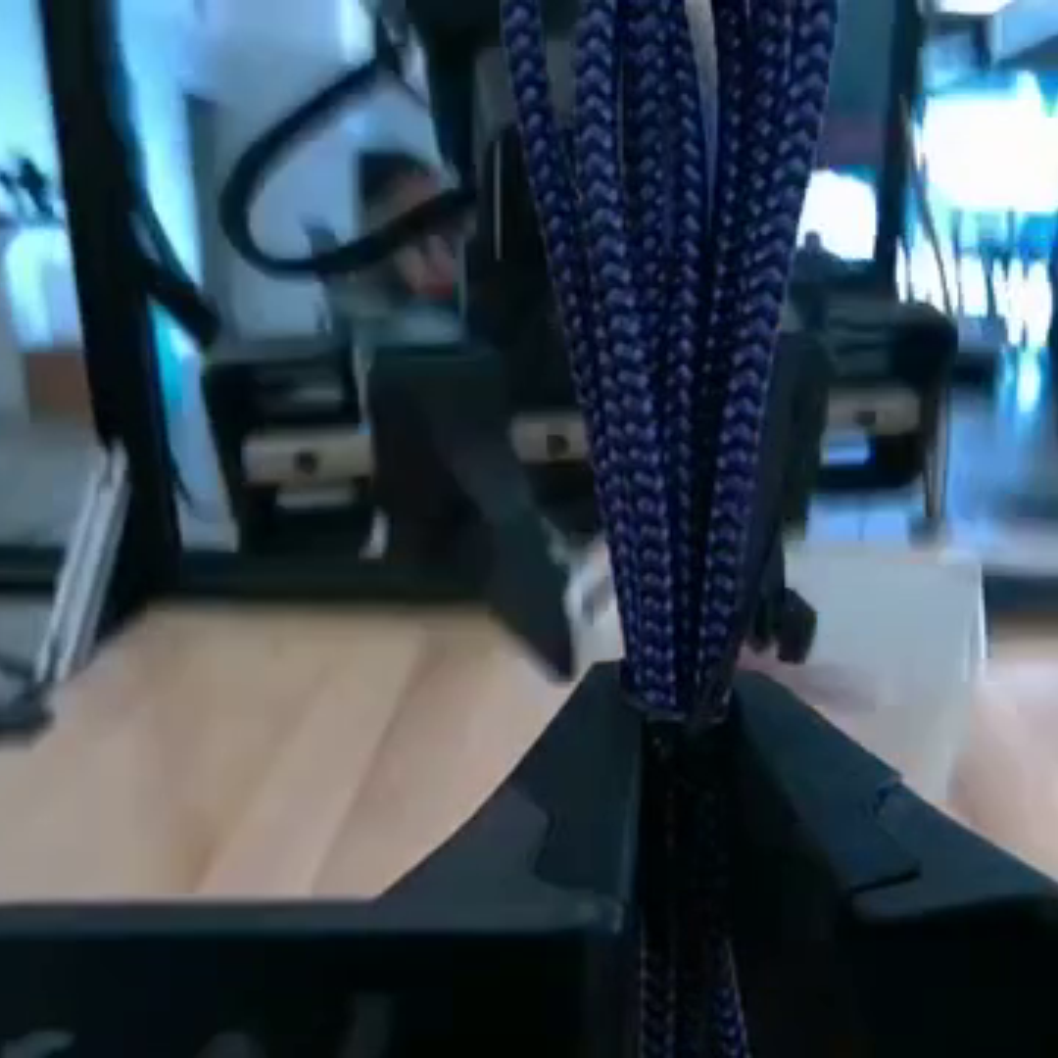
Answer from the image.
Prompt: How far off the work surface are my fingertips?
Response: 210 millimetres

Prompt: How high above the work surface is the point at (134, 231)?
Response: 236 millimetres

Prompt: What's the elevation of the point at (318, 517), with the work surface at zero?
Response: 188 millimetres

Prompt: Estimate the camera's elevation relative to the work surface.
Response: 265 millimetres

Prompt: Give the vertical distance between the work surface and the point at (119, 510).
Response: 67 millimetres

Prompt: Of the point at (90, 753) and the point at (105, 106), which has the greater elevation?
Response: the point at (105, 106)

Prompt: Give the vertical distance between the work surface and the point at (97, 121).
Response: 297 millimetres

